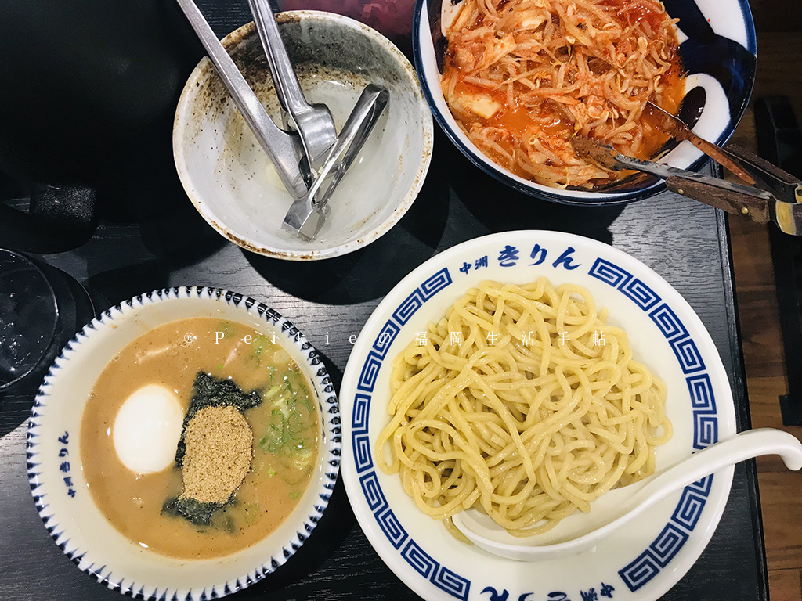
The yellow ramen noodle @ x=521, y=408 has a width of 6.9 inches.
Measured across, the boiled egg half @ x=148, y=430 comes to 1.6 inches.
Straight-line distance, the yellow ramen noodle @ x=521, y=408 to the boiled egg half @ x=148, y=430: 8.7 inches.
For the brown dipping broth @ x=162, y=486, the width is 5.5 inches.
In this image, the depth of the brown dipping broth @ x=162, y=486 is roughly 14.8 inches.
